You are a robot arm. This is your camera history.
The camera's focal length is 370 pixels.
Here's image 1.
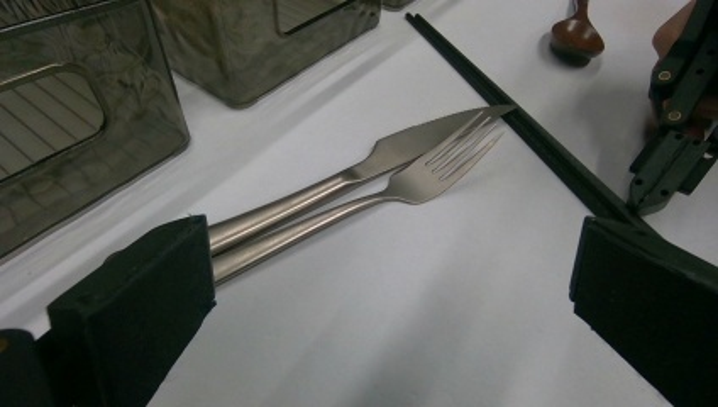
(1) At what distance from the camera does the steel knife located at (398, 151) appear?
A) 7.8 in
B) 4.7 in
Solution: A
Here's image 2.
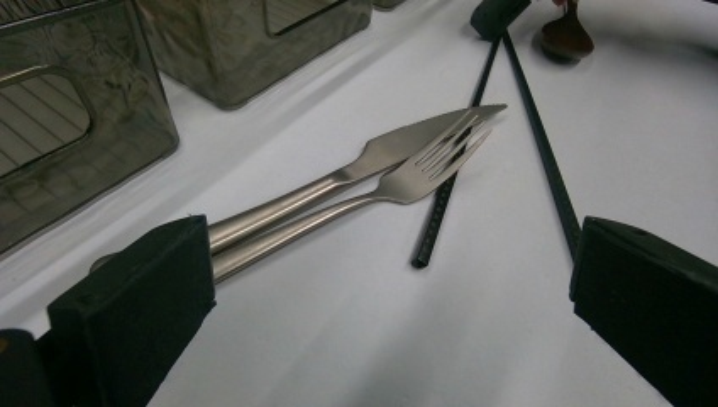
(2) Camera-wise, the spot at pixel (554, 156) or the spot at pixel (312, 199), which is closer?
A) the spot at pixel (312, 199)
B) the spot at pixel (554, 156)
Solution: A
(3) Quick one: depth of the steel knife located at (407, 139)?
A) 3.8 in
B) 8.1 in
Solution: B
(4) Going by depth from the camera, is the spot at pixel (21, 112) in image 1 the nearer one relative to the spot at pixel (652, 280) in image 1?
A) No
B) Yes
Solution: A
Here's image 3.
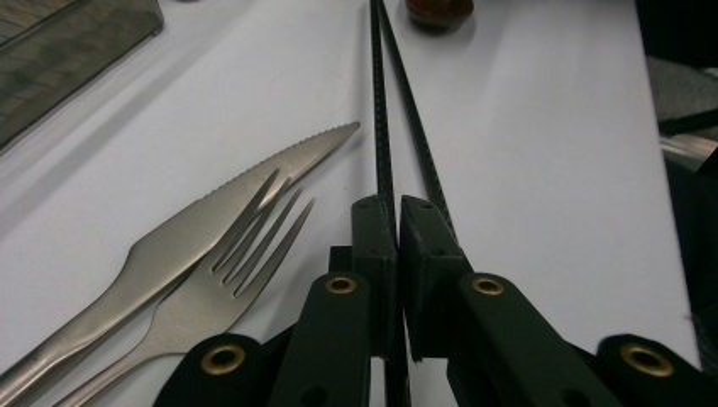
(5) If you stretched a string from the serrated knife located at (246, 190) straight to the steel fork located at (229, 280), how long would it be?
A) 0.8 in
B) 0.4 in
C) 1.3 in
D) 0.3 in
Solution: C
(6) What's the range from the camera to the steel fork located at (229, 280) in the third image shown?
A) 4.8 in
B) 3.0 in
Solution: A
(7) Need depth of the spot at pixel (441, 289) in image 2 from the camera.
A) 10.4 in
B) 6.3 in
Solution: B
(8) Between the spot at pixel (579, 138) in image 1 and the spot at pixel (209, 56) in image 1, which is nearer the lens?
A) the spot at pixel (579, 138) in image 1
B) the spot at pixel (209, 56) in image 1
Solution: B
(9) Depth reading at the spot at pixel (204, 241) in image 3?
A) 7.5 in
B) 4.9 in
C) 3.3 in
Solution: B
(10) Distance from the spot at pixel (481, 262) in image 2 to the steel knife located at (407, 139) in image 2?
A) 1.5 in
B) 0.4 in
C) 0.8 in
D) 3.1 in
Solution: D
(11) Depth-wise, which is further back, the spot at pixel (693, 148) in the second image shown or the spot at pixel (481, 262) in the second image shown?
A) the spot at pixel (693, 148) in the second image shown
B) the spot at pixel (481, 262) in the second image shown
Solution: A
